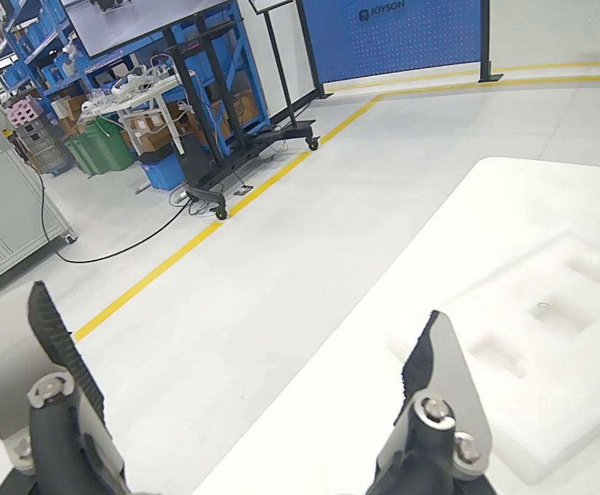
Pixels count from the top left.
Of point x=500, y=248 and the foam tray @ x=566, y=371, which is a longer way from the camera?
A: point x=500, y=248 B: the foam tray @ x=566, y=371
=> A
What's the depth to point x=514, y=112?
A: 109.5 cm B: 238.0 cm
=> B
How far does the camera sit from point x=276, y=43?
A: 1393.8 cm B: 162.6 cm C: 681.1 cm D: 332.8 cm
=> D
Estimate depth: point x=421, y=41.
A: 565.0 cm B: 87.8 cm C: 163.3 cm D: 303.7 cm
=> D
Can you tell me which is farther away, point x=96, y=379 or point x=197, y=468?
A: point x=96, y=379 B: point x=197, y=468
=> A
